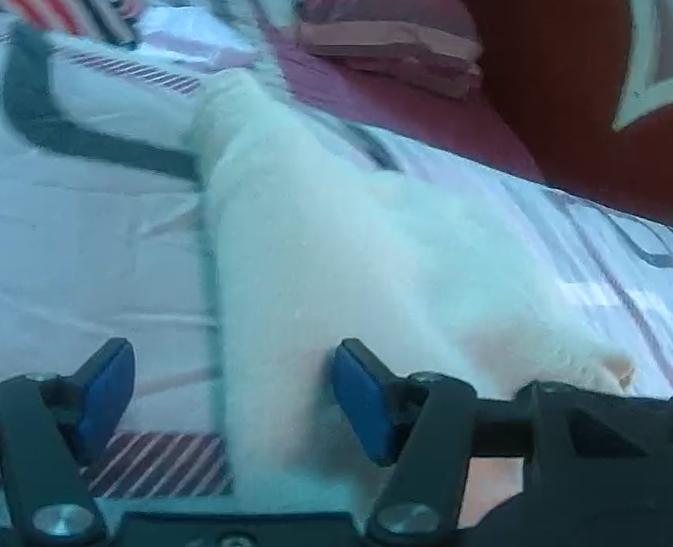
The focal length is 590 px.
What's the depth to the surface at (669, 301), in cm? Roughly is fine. It's about 52 centimetres away.
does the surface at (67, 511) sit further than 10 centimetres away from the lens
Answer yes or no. No.
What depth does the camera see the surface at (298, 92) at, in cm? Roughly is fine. Depth: 106 centimetres.
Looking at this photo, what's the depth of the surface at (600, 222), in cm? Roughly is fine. I'd estimate 56 centimetres.
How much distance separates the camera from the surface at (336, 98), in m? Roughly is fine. I'd estimate 1.12 metres.
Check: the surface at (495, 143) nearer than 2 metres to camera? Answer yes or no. Yes.
